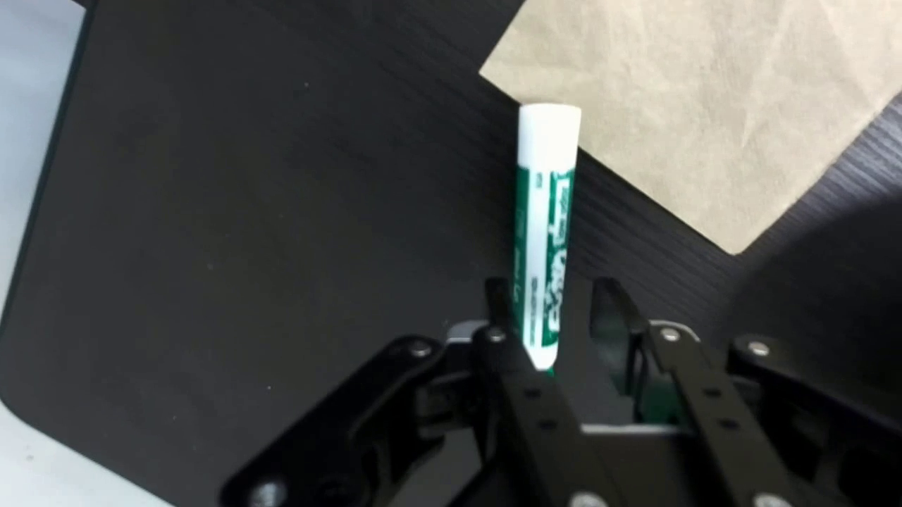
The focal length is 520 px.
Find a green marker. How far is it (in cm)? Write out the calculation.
Position in the image: (545, 239)
Endpoints: (515, 233), (568, 239)
Size in the image = √((568 - 515)² + (239 - 233)²) = 53 px
Real size ≈ 1.7 cm
Distance = focal length × real size / size in the image = 520 × 1.7 / 53 = 16.7 cm
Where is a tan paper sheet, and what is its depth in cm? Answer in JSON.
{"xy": [704, 120], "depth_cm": 15.9}
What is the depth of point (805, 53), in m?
0.15
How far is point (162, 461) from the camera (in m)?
0.25
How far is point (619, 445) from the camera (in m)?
0.09
